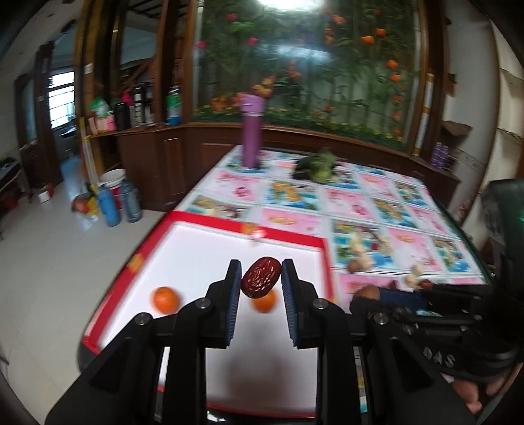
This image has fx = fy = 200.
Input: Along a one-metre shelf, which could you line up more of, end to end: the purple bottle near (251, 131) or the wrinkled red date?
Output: the wrinkled red date
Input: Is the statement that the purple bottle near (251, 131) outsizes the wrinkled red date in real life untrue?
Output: no
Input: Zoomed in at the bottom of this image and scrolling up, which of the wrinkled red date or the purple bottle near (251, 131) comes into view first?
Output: the wrinkled red date
